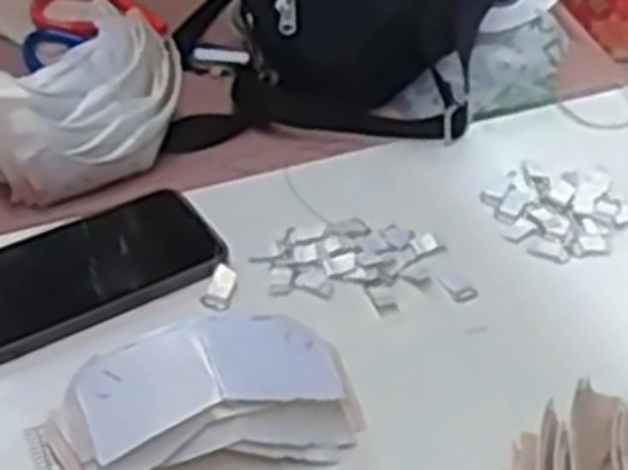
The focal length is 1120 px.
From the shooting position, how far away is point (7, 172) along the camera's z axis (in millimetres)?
689

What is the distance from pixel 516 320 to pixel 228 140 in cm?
25.9

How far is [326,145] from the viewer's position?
765mm

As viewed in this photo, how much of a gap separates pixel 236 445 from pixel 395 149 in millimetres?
279

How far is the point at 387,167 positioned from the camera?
735 millimetres

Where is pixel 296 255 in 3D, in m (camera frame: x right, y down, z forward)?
(-0.010, 0.012, 0.667)

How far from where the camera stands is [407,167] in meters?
0.74

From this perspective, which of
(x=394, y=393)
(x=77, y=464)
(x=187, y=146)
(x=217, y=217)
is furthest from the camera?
(x=187, y=146)

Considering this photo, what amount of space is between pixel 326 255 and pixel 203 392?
0.556 feet

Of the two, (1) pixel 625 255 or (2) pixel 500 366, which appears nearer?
(2) pixel 500 366

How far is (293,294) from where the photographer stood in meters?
0.65

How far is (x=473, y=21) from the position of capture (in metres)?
0.85

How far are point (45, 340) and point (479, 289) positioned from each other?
25.0 cm

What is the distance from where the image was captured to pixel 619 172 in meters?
0.74

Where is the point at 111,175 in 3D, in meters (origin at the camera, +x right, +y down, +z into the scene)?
(-0.132, -0.039, 0.734)

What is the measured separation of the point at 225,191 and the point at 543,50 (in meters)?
0.26

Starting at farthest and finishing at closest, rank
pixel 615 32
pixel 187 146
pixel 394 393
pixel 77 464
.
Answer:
pixel 615 32, pixel 187 146, pixel 394 393, pixel 77 464

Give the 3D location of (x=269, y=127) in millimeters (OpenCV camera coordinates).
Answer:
(-32, -77, 799)

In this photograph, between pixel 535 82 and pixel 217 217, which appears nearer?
pixel 217 217

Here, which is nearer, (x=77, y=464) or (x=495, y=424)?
(x=77, y=464)

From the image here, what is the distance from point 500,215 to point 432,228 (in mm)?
47

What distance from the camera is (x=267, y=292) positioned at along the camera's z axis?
0.65 metres

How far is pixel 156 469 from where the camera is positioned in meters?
0.54
